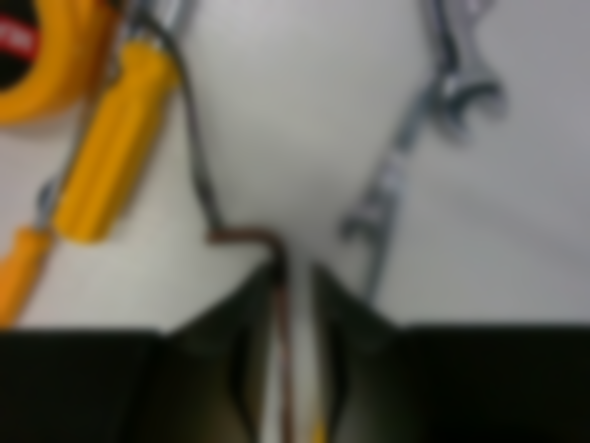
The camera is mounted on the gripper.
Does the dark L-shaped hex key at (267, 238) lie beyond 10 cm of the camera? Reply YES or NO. YES
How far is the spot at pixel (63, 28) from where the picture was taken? 9.8 cm
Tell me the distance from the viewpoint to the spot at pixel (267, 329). 13.7 cm
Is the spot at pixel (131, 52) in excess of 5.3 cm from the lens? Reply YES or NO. YES
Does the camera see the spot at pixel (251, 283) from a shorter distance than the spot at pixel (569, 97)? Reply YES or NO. YES
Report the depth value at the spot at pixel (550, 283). 17.1 cm
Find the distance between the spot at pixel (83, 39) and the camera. 10.3 cm
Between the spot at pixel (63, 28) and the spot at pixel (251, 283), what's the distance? 9.0 cm
